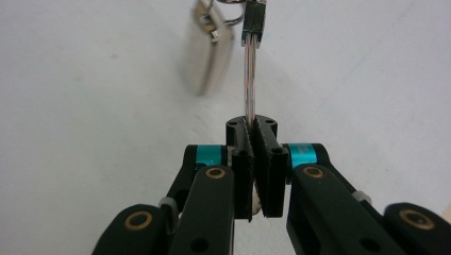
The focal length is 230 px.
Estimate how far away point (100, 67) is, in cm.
18.3
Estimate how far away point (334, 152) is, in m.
0.18
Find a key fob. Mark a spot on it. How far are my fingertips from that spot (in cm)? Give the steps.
Where the fingertips would meet: pixel (243, 140), depth ≈ 11.2 cm
Key fob: pixel (199, 78), depth ≈ 18.4 cm
Forward = object depth - fingertip depth = 18.4 - 11.2 = 7.2 cm
Right of the fingertips ≈ -2.9 cm
Down from the fingertips ≈ -4.6 cm
Distance = sqrt(forward^2 + right^2 + down^2) = sqrt(7.2^2 + (-2.9)^2 + (-4.6)^2) = 9.0 cm
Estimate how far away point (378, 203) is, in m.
0.17
